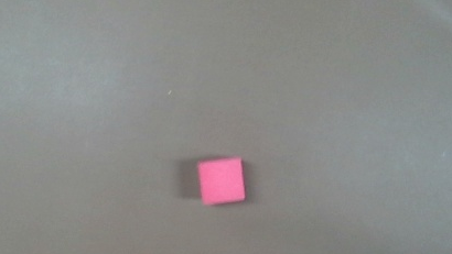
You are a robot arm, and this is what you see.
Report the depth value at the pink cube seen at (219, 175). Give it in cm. approx. 60.4 cm
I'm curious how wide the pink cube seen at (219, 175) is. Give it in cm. approx. 6.1 cm
